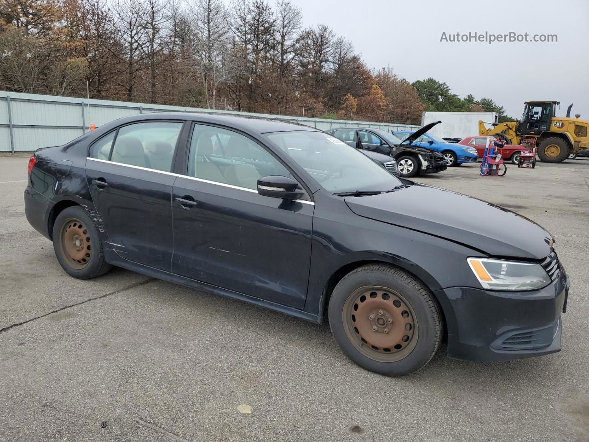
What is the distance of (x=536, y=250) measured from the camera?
267 cm

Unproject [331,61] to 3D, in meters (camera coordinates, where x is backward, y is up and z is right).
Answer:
(-55.88, 19.73, 4.54)

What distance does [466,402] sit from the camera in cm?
256

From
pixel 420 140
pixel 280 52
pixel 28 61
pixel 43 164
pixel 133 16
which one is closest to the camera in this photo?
pixel 43 164

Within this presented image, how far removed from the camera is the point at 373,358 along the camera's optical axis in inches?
109

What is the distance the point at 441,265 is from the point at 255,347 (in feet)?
4.45

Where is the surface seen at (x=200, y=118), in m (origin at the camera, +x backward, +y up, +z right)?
(-3.58, 0.81, -0.75)

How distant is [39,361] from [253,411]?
4.66 ft

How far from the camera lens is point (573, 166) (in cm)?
2380

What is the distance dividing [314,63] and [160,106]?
33777 millimetres

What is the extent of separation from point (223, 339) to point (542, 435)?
1981 millimetres

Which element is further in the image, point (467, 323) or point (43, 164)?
point (43, 164)

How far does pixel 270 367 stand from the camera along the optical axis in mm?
2834

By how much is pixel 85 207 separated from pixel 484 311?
3.28 m

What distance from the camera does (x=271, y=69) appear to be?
44844 millimetres

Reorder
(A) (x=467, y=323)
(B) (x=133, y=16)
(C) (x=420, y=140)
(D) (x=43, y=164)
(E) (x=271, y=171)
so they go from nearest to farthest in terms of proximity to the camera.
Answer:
(A) (x=467, y=323), (E) (x=271, y=171), (D) (x=43, y=164), (C) (x=420, y=140), (B) (x=133, y=16)

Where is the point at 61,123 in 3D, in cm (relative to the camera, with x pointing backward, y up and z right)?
(-1983, 429, -1026)

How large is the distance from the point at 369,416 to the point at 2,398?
196 cm

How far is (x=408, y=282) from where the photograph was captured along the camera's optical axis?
260 centimetres

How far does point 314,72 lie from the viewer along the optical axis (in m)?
53.6

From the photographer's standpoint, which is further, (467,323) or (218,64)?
(218,64)

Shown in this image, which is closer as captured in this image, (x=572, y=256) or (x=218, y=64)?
(x=572, y=256)

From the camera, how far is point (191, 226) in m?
3.33
